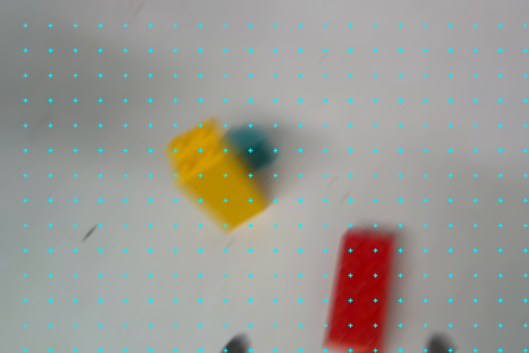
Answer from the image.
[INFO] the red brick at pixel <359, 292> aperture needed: 33 millimeters
